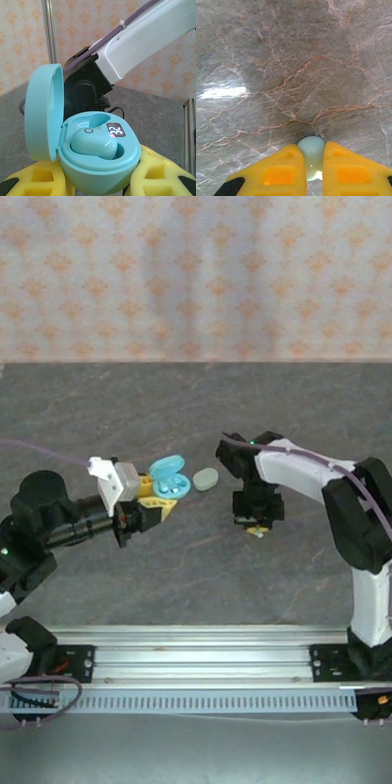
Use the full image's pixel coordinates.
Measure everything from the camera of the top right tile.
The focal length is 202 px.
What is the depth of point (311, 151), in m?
0.089
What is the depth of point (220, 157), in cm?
10.0
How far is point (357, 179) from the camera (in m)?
0.072
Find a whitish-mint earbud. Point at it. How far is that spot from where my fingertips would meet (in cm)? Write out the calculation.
Where the fingertips would meet: at (315, 154), depth ≈ 9.3 cm
Whitish-mint earbud: at (312, 146), depth ≈ 9.0 cm
Ahead = object depth − fingertip depth = 9.0 − 9.3 = -0.3 cm
Right of the fingertips ≈ -0.2 cm
Down from the fingertips ≈ -0.4 cm
Total distance = √(ahead² + right² + down²) = √((-0.3)² + (-0.2)² + (-0.4)²) = 0.5 cm
